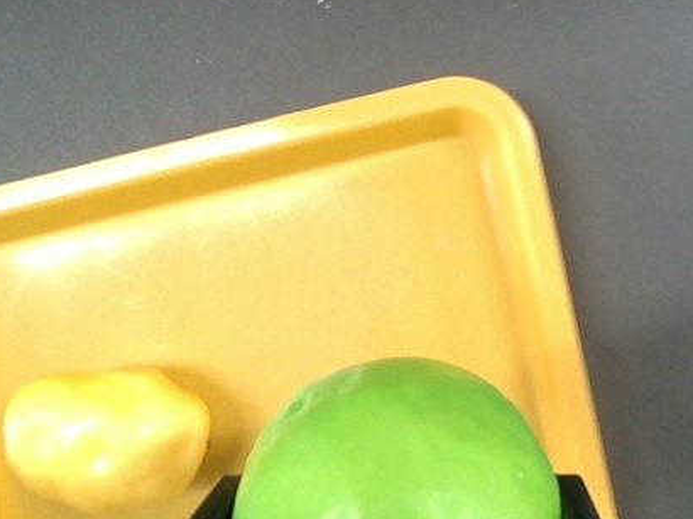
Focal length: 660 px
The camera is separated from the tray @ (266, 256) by 0.327 m.
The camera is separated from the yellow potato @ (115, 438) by 0.280 m.
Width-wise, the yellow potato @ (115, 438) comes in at 0.059 m.
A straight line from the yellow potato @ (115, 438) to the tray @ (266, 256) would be 0.107 m long.
